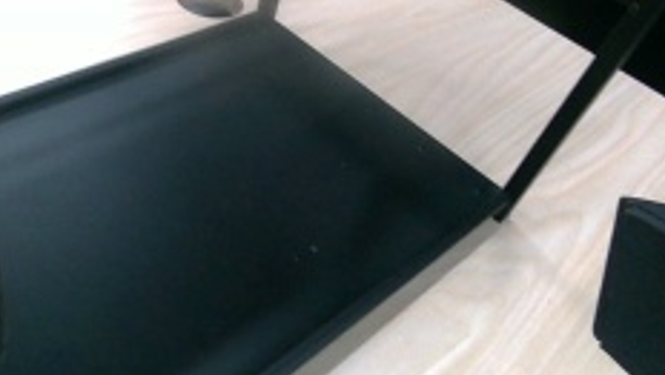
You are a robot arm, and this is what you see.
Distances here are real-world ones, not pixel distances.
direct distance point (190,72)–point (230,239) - 12.8 centimetres
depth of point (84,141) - 29.1 centimetres
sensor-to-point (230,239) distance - 27.5 centimetres
